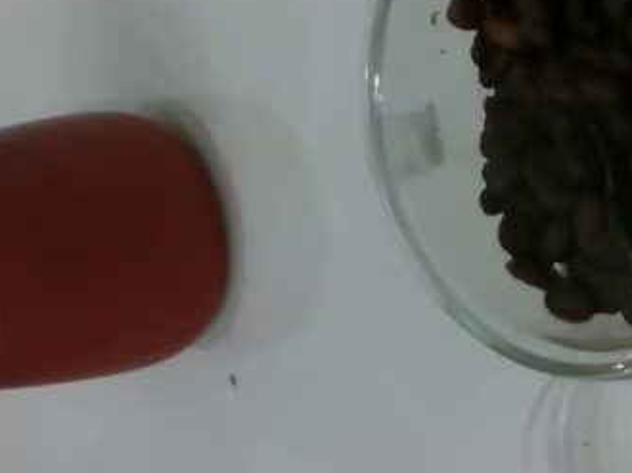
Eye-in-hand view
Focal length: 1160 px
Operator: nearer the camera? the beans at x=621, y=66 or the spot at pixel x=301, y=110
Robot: beans at x=621, y=66
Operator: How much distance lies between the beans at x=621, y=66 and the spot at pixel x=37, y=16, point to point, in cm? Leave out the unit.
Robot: 35.2
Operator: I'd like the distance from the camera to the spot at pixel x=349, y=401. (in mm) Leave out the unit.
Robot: 364
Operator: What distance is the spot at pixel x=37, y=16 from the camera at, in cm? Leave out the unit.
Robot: 48.6
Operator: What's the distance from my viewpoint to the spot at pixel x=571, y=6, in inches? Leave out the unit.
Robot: 7.3
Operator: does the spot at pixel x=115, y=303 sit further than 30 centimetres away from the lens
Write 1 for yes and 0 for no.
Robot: 1
